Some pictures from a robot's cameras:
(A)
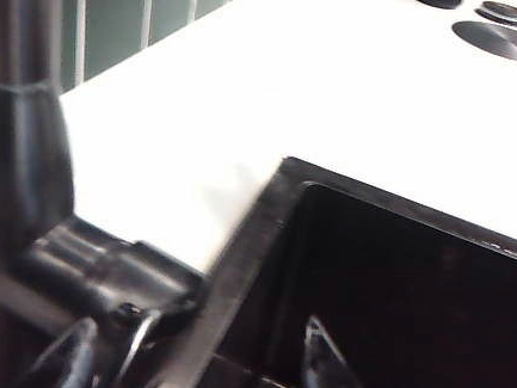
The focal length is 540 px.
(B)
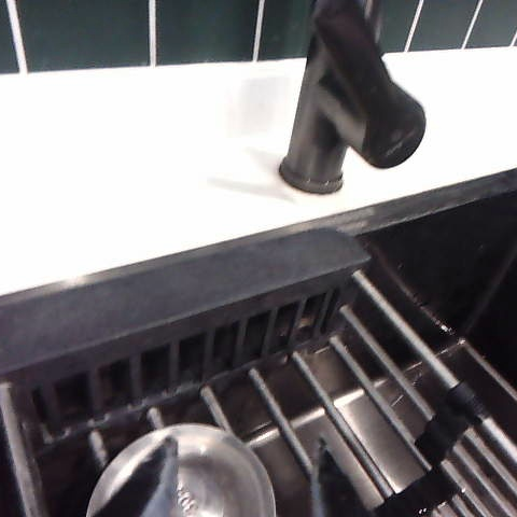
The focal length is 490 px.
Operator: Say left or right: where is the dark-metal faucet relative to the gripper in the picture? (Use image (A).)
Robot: left
